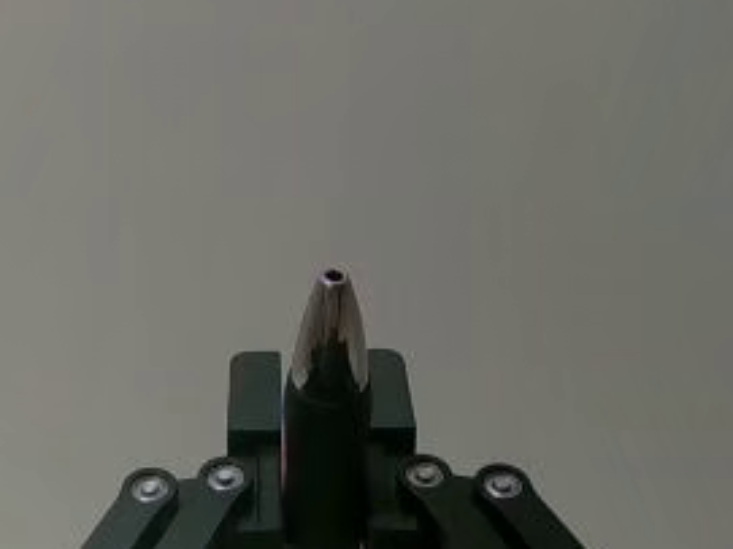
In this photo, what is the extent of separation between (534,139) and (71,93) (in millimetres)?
140

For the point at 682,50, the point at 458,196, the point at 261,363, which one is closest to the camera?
the point at 261,363

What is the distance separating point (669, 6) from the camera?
24.6cm

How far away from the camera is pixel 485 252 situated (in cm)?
29.2

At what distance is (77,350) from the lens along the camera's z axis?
0.363m

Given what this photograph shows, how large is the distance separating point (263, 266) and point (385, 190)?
0.049 m

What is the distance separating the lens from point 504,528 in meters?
0.153

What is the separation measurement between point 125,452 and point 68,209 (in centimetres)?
9.5

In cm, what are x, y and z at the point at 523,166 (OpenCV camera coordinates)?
(3.9, -2.8, 27.6)

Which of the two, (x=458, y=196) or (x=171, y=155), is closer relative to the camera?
(x=458, y=196)

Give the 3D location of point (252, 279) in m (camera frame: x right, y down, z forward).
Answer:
(-0.035, 0.001, 0.323)

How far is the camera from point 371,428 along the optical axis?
6.23 inches

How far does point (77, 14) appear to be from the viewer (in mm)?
300

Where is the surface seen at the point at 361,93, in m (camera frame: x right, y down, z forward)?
(-0.002, -0.048, 0.282)

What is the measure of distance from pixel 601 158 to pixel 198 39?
113mm

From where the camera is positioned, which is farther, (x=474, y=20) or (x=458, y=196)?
(x=458, y=196)

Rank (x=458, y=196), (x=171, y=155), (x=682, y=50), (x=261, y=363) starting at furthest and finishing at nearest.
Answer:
(x=171, y=155) → (x=458, y=196) → (x=682, y=50) → (x=261, y=363)

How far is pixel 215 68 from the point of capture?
29.3cm

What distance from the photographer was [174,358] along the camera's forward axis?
0.349 meters

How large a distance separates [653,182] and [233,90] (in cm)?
11.4

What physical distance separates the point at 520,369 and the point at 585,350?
20mm

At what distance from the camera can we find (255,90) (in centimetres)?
29.2

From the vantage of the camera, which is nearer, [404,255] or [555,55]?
[555,55]
